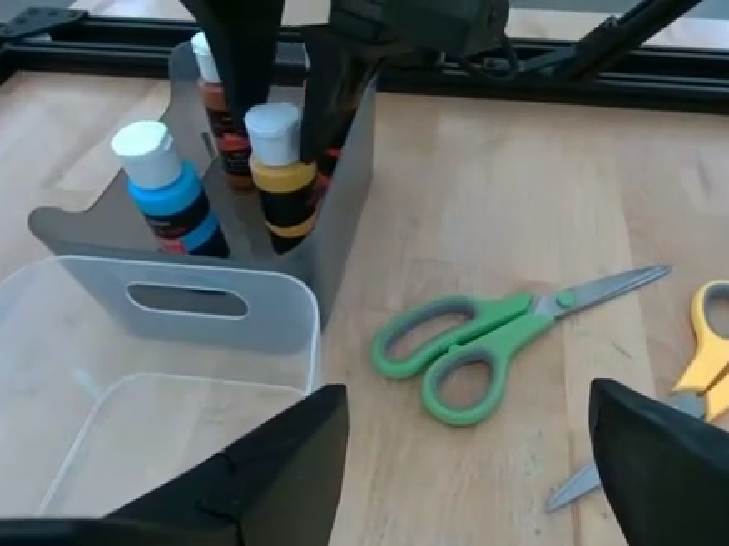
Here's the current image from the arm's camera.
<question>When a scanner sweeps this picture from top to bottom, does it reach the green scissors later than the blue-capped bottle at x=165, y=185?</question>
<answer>Yes.</answer>
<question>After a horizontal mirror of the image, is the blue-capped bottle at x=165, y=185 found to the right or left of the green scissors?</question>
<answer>Right.</answer>
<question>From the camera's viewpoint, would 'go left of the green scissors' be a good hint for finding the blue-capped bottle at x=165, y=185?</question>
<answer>Yes.</answer>
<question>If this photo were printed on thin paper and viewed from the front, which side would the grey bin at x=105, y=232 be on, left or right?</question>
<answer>Left.</answer>
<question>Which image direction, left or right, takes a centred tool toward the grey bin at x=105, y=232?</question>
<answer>Left.</answer>
